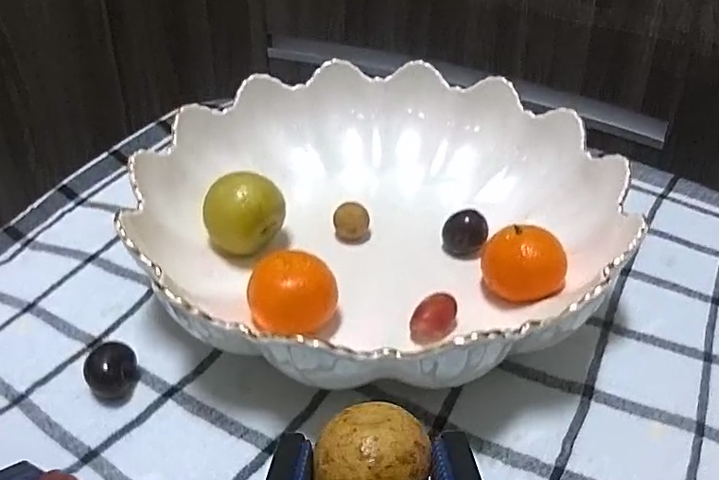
Q1. If I want a cropped picture showing the green-yellow fruit seen at column 243, row 211 without the red grape seen at column 432, row 318, should I cut from the left or right side?
[A] right
[B] left
A1. [A]

Q2. Suppose a depth sensor read the round yellow-brown fruit seen at column 371, row 460 as exactly as far away as the red grape seen at column 432, row 318, and the reading for the red grape seen at column 432, row 318 was accurate. Was the reading for the round yellow-brown fruit seen at column 371, row 460 too low or too high?
[A] too high
[B] too low
A2. [A]

Q3. Looking from the camera, where would a wedge on the small tan fruit seen at column 352, row 221 stop it from drifting sideways into the green-yellow fruit seen at column 243, row 211, right or left?
[A] left
[B] right
A3. [A]

Q4. Moving the dark grape seen at column 465, row 233 only sideways to close the gap with the small tan fruit seen at column 352, row 221, does it go right or left?
[A] right
[B] left
A4. [B]

Q5. If objects were handed over in order from the top of the image to the bottom, which of the red grape seen at column 432, row 318 or the dark grape seen at column 465, row 233 would be handed over last?
[A] the red grape
[B] the dark grape
A5. [A]

